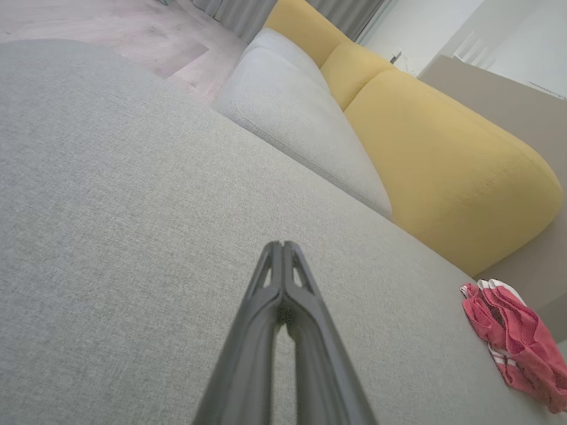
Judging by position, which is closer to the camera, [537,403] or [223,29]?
[537,403]

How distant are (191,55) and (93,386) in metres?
2.058

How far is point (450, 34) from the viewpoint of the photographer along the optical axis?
5.637ft

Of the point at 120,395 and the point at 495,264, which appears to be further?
the point at 495,264

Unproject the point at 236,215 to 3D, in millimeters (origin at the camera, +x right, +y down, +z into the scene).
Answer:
(-48, 4, 296)

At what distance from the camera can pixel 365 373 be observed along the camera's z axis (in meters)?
0.258

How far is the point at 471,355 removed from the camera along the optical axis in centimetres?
38.8

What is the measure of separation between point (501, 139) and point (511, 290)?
1.526 feet

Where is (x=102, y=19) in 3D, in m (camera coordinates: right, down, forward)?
(-0.899, -0.960, 1.421)

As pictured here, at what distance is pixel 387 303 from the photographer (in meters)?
0.347

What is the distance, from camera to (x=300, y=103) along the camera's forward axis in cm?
92.6

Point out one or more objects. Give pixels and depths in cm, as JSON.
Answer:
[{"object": "garment", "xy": [516, 342], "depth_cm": 40.1}]

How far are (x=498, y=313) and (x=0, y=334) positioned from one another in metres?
0.588

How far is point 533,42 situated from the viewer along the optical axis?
151.1 centimetres

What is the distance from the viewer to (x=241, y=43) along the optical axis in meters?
3.069

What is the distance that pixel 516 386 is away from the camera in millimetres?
402

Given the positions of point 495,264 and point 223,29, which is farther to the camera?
point 223,29

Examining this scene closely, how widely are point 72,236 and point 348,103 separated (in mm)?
1765
